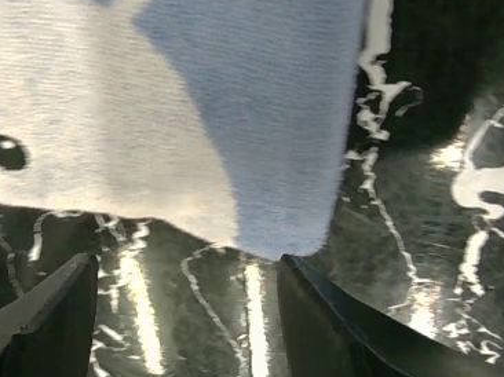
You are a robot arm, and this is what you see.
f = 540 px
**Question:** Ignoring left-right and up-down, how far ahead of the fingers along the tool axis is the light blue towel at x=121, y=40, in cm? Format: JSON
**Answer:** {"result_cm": 4.6}

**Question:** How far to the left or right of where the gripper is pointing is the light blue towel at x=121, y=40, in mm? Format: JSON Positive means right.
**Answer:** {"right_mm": -17}

